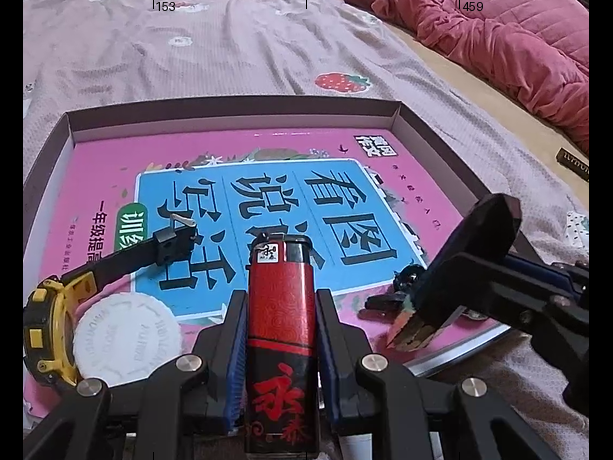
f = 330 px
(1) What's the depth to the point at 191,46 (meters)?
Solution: 0.371
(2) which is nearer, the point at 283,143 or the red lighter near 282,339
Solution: red lighter near 282,339
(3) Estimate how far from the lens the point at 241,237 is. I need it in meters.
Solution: 0.184
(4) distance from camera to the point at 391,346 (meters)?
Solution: 0.144
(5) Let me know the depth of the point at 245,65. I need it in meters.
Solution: 0.353
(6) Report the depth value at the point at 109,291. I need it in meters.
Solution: 0.142
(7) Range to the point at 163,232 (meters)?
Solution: 0.148
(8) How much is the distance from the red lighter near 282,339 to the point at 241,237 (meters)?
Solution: 0.094
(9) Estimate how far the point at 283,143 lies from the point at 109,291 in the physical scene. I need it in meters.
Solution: 0.172
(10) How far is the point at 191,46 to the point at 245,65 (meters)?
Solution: 0.095
